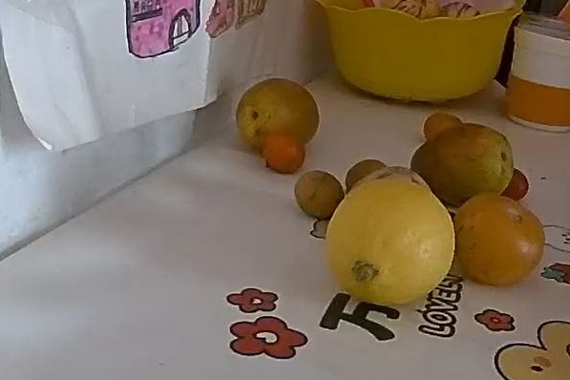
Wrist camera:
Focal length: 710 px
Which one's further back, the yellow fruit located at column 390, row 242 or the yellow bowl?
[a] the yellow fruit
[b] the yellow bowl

b

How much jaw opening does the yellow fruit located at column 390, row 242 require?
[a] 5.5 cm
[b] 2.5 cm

a

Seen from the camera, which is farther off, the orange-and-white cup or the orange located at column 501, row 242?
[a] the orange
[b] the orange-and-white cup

b

